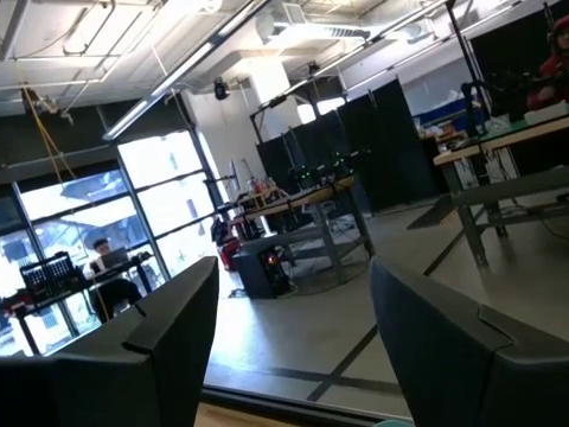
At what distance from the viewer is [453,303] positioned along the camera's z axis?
3.11 inches

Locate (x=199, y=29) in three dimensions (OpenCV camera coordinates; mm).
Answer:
(-988, -2144, 4439)

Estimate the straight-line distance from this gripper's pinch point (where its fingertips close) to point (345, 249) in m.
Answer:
3.826

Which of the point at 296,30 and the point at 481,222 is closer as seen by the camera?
the point at 481,222

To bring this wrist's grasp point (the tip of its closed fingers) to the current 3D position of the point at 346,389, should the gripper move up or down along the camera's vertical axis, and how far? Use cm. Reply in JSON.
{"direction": "down", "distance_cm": 83.9}

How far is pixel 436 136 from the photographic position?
4.529 m

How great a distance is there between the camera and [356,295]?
300.5 centimetres

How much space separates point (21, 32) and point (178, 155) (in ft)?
8.530

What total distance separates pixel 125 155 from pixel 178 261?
5.490 feet

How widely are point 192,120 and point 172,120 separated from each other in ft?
1.175

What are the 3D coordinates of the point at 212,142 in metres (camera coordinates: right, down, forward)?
(-1.057, -1.035, 5.638)

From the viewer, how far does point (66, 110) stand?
16.744 feet

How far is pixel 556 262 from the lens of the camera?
2.388 m

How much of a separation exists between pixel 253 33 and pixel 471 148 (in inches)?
134.48

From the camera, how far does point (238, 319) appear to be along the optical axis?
344.2 cm

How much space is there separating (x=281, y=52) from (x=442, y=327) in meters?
6.093

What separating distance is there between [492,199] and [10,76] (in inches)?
181.97

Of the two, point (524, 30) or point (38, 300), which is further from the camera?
point (38, 300)

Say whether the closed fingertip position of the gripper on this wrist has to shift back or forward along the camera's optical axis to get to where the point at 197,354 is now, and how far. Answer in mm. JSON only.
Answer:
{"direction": "back", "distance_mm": 29}

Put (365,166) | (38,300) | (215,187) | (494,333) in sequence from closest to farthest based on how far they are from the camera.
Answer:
1. (494,333)
2. (38,300)
3. (365,166)
4. (215,187)

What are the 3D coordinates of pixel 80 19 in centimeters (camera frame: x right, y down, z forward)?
(-191.7, -181.7, 351.1)

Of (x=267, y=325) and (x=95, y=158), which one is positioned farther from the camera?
(x=95, y=158)

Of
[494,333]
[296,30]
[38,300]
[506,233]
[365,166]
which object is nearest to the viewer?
[494,333]

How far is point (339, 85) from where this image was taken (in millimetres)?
5716

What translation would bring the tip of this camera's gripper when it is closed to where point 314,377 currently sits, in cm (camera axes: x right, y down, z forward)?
(15.6, 86.8, 197.9)

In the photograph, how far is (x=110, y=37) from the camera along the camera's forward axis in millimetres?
3948

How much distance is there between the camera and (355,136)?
202.79 inches
